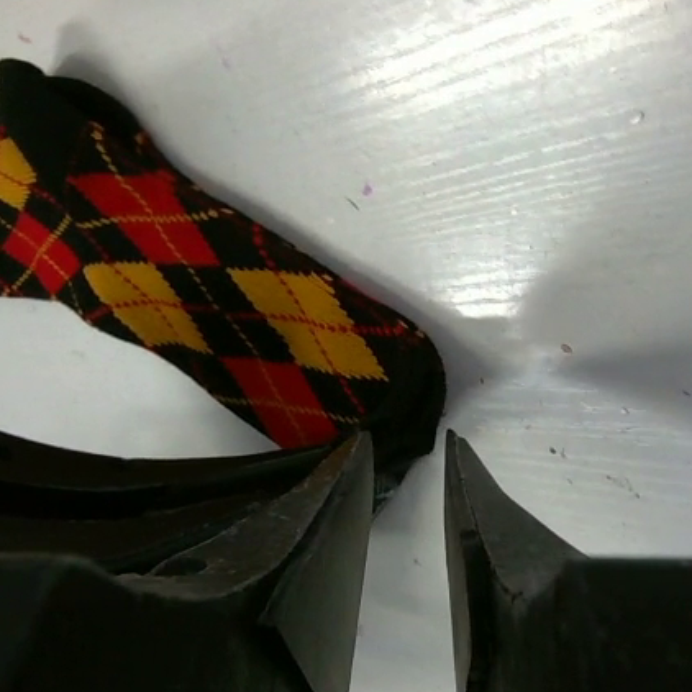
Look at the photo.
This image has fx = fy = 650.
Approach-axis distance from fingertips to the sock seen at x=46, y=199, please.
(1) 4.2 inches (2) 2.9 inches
(1)
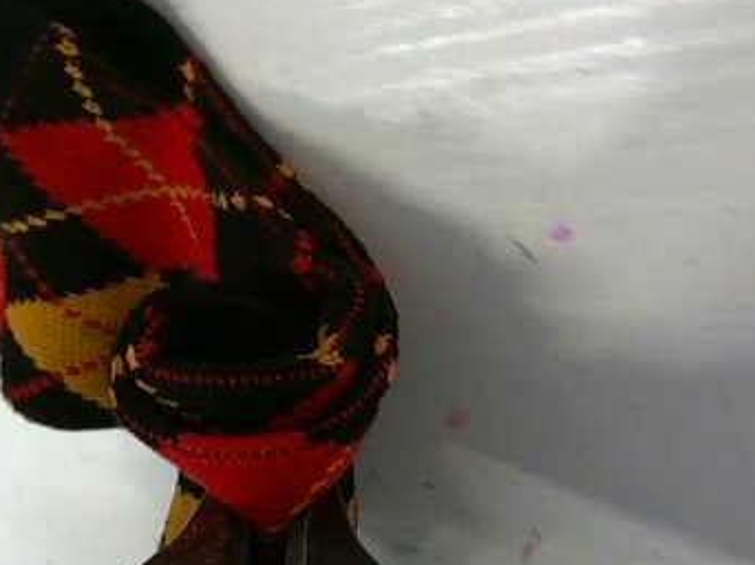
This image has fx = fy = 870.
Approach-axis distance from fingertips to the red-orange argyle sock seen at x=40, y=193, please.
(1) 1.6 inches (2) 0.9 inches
(1)
